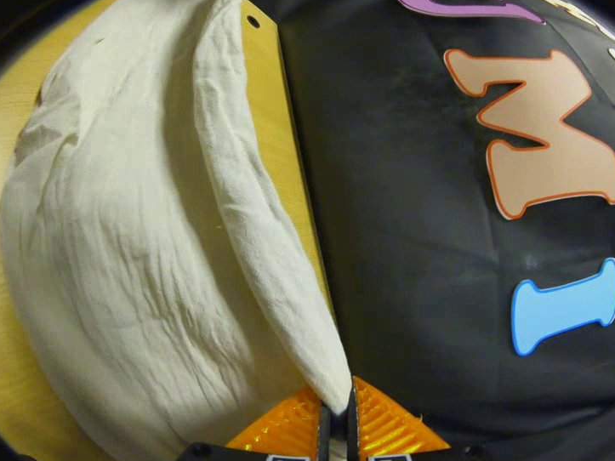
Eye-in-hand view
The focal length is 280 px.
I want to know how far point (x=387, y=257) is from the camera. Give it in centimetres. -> About 47.0 cm
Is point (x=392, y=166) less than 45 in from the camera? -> Yes
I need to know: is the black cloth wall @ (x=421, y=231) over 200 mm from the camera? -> Yes
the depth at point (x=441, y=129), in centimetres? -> About 44.0 cm
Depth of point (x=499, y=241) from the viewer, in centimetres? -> About 38.5 cm
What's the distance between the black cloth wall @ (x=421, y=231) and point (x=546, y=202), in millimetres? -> About 248 mm
